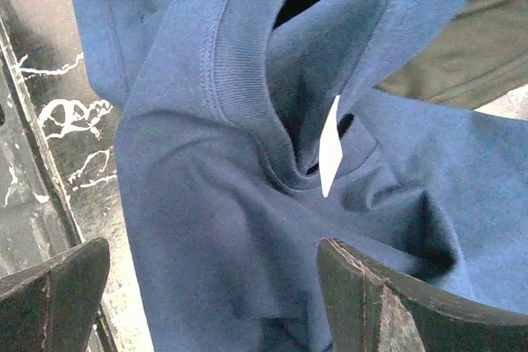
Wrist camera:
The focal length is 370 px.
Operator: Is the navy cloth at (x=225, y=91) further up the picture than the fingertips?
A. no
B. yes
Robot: B. yes
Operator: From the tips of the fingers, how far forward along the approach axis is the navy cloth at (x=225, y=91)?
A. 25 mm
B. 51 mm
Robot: B. 51 mm
